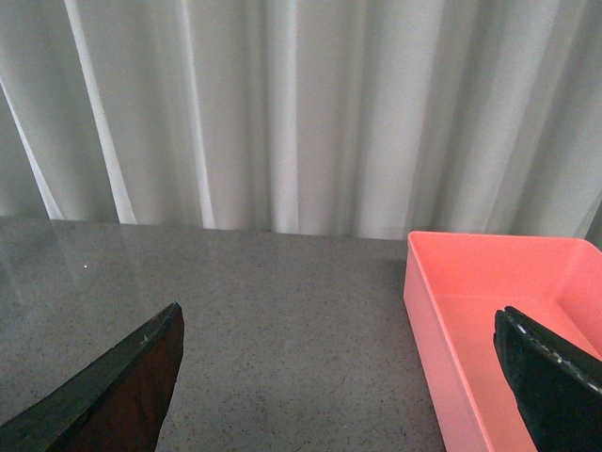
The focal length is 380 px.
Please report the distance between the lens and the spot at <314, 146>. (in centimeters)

62.1

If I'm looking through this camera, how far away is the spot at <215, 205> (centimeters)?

68.7

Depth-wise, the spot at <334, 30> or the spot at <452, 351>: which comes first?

spot at <452, 351>

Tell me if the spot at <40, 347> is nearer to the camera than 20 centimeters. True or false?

false

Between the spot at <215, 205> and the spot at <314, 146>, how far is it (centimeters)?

21.2

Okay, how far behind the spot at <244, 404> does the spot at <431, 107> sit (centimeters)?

18.1

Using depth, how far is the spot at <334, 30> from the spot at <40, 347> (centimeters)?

57.8

